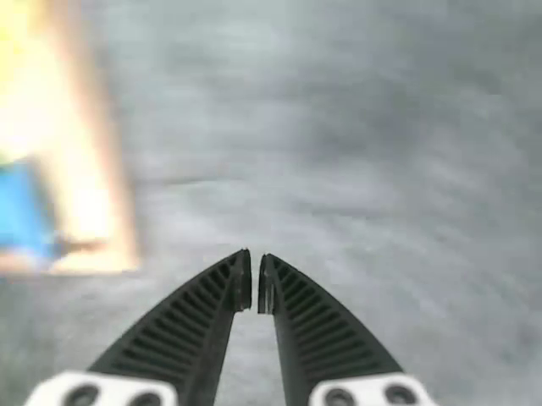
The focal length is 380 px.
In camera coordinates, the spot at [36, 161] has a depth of 16.7 centimeters.
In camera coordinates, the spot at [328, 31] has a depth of 14.5 centimeters.
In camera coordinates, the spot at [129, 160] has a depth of 16.7 centimeters.
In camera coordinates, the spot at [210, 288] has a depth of 11.0 centimeters.
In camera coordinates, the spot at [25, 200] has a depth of 17.6 centimeters.
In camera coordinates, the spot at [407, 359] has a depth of 19.0 centimeters.
